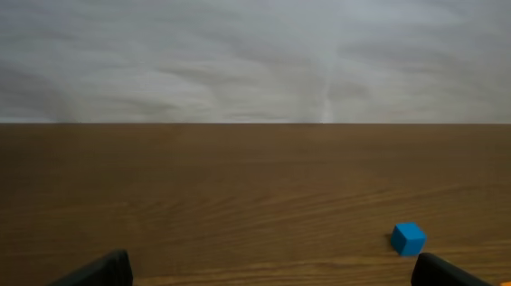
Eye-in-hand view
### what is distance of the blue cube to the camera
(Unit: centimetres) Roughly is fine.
about 33 centimeters

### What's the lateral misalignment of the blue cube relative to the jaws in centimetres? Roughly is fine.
right by 15 centimeters

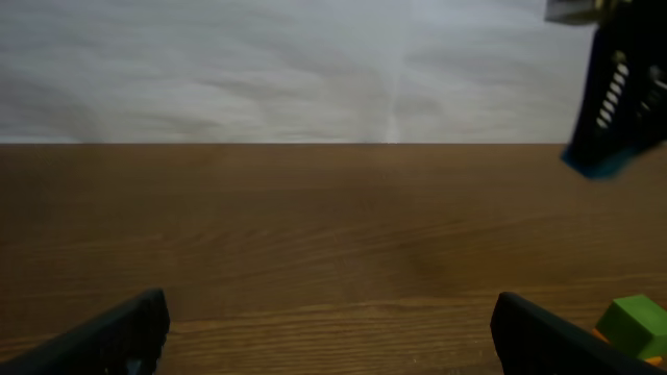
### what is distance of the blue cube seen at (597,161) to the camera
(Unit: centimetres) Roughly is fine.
about 21 centimeters

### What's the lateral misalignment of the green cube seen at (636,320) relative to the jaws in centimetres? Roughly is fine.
right by 19 centimeters

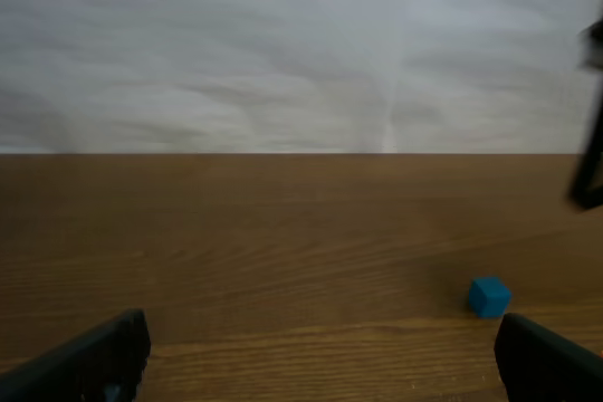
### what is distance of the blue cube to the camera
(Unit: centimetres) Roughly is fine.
about 33 centimeters

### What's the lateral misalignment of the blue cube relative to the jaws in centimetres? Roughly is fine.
right by 14 centimeters

